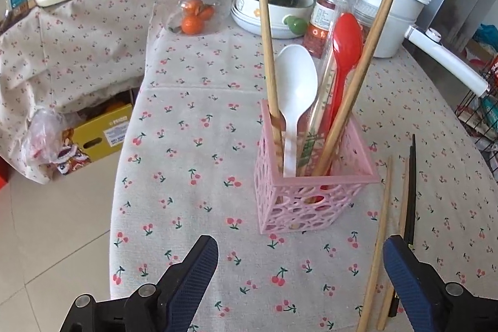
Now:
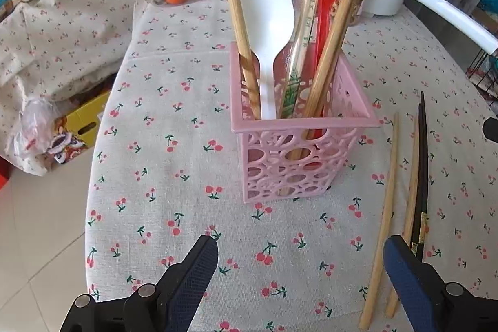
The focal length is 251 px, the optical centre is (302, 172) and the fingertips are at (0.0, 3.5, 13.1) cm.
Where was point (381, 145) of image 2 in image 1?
[376, 186]
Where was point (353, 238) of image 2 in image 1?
[351, 265]
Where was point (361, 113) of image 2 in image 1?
[366, 171]
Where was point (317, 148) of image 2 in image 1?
[330, 195]
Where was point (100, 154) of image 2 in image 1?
[124, 180]
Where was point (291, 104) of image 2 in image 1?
[307, 155]
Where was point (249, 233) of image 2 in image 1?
[265, 259]
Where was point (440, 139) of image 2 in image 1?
[428, 179]
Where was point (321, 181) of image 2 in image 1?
[327, 218]
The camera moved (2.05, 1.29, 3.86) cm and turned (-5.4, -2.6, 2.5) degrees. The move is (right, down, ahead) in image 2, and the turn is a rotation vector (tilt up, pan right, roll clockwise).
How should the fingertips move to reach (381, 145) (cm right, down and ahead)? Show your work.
In image 1: (376, 186)
Lens distortion: too large to triangulate
Depth ~ 25.7 cm
Right of the camera ~ 8.5 cm
Down from the camera ~ -2.9 cm
Offset = (right, down, depth) - fingertips = (8.5, -2.9, 25.7) - (0.0, 3.5, 13.1) = (8.5, -6.4, 12.6) cm
If I closed now, would that point be between the fingertips? no
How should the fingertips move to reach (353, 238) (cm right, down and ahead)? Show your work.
In image 1: (351, 265)
Lens distortion: too large to triangulate
Depth ~ 20.0 cm
Right of the camera ~ 4.2 cm
Down from the camera ~ 5.5 cm
Offset = (right, down, depth) - fingertips = (4.2, 5.5, 20.0) - (0.0, 3.5, 13.1) = (4.2, 2.0, 6.9) cm
If I closed now, would that point be between the fingertips? no
